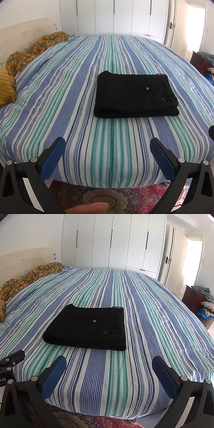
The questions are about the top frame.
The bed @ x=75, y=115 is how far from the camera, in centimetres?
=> 30.2cm
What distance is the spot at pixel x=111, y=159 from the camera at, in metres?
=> 0.205m
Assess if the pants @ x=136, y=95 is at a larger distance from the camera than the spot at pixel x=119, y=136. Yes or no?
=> Yes
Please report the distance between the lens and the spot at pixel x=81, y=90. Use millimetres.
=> 400mm
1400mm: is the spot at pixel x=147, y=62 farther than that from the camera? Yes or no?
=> No
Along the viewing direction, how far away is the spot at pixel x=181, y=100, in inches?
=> 13.3in
